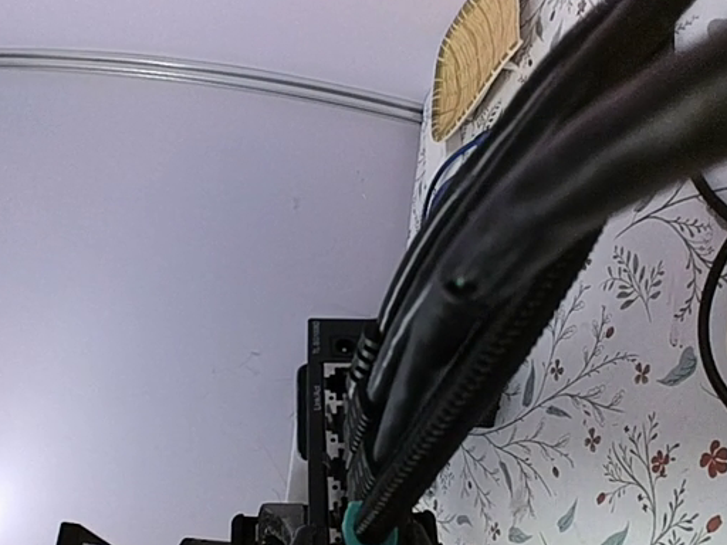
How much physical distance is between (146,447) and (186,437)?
0.230 ft

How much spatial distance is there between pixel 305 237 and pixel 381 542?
2.326 ft

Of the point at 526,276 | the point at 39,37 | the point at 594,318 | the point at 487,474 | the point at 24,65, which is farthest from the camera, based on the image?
the point at 24,65

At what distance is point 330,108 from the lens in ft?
2.607

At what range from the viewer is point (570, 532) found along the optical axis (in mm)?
249

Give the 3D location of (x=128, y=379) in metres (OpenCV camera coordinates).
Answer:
(-0.371, 0.167, 0.689)

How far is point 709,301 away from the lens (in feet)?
0.617

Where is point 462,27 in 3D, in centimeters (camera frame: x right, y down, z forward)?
(12.1, -30.1, 53.5)

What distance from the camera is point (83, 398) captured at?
66.8 cm

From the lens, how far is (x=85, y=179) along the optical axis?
2.287 ft

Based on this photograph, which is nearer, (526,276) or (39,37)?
(526,276)

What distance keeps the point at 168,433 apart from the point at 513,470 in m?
0.567

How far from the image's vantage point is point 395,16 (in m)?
0.569

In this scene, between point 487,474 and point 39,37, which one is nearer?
point 487,474

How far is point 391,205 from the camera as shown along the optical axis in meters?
0.804

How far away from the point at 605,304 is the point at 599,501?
118 millimetres

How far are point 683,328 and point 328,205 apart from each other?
0.631 meters

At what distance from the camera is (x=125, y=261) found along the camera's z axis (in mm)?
703

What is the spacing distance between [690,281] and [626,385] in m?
0.069

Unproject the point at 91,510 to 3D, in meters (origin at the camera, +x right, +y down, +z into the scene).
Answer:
(-0.455, 0.393, 0.651)

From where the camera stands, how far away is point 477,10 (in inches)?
19.37

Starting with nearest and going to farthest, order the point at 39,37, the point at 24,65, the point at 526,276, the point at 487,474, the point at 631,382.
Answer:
the point at 526,276 < the point at 631,382 < the point at 487,474 < the point at 39,37 < the point at 24,65

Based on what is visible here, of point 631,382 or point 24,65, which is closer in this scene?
point 631,382
